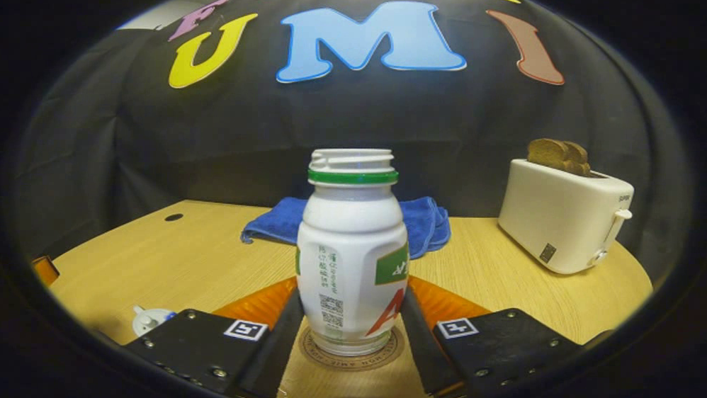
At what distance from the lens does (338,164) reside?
9.3 cm

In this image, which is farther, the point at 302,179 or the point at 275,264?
the point at 302,179

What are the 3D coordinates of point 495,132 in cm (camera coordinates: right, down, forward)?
(26.2, -14.2, 35.8)

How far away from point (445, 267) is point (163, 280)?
1.277 ft

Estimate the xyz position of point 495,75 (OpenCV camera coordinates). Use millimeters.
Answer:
(268, -268, 320)

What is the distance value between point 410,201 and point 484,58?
1.171ft

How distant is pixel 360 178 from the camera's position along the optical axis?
0.092m

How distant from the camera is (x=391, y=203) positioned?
102mm

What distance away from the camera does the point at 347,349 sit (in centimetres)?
11.6

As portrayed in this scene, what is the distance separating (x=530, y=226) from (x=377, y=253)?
0.935ft

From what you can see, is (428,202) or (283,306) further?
(428,202)

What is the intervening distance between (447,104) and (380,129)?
13.4cm

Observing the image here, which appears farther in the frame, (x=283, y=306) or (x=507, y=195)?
(x=507, y=195)

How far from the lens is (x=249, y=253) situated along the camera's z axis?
31.2 centimetres

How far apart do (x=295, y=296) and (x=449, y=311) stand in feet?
0.259

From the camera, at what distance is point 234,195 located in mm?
525

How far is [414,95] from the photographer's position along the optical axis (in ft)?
1.208

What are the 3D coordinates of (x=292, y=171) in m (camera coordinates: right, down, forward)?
(-0.126, -0.068, 0.470)

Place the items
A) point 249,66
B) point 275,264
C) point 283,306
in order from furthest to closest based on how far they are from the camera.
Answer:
point 249,66 → point 275,264 → point 283,306

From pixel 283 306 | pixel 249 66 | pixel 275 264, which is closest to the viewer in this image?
pixel 283 306

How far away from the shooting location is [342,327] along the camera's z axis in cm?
10.5

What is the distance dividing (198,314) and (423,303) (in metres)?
0.105

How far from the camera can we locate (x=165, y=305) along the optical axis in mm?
180
